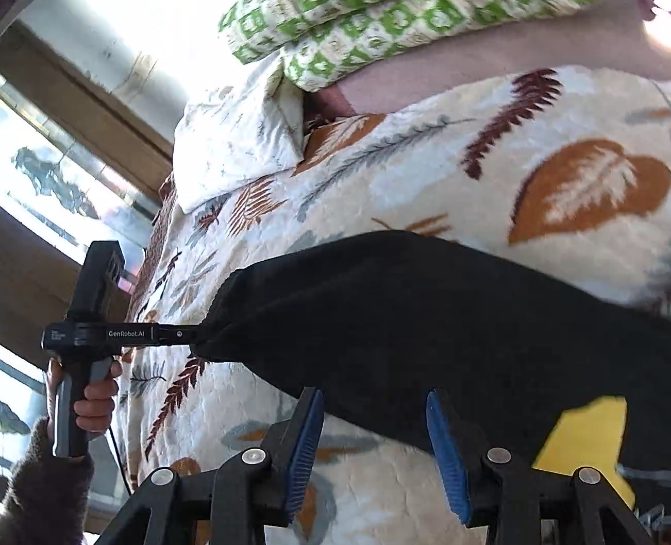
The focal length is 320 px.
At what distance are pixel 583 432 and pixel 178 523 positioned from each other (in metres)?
0.173

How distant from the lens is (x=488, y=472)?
2.42 inches

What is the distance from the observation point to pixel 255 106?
0.478 metres

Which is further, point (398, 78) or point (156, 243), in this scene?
point (156, 243)

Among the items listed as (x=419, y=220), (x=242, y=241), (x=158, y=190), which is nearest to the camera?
(x=419, y=220)

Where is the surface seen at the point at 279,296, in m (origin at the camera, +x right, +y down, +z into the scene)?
(-0.053, 0.022, 0.296)

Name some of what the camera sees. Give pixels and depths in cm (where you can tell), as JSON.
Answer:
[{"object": "window", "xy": [28, 165]}, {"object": "pants", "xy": [466, 331], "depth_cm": 18.1}, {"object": "yellow tag", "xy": [590, 439], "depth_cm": 10.3}]

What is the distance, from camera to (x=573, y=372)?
0.129 m

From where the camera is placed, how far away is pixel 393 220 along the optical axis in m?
0.297

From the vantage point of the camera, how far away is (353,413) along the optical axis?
0.205m

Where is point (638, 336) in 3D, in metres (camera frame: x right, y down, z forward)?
(0.166, 0.029, 0.113)

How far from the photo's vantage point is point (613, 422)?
0.099 meters

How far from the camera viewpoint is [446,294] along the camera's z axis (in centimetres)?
20.1

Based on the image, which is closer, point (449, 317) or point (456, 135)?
point (449, 317)

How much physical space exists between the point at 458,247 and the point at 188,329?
24.5cm

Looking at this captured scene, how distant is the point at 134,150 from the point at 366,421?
130.4 centimetres

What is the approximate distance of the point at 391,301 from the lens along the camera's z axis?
0.728 feet

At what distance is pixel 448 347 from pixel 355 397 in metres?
0.073
